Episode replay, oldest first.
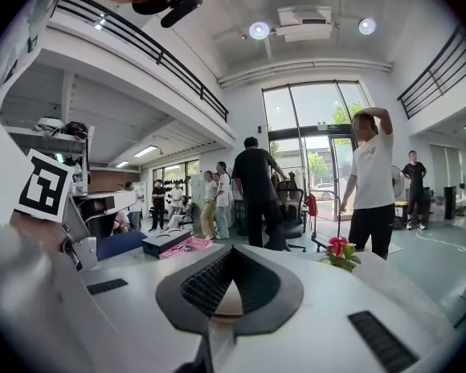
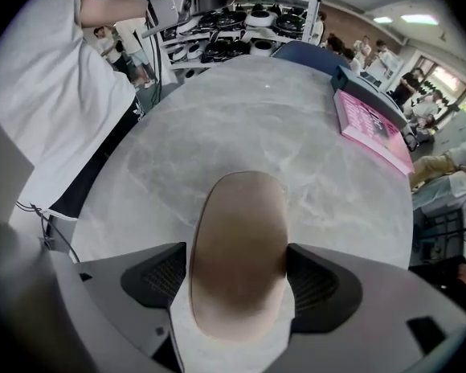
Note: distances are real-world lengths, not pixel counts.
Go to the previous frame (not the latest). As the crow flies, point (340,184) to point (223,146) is 12 feet.
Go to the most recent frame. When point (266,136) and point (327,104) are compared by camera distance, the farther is point (327,104).
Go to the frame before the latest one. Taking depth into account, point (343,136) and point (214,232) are 14 feet apart.
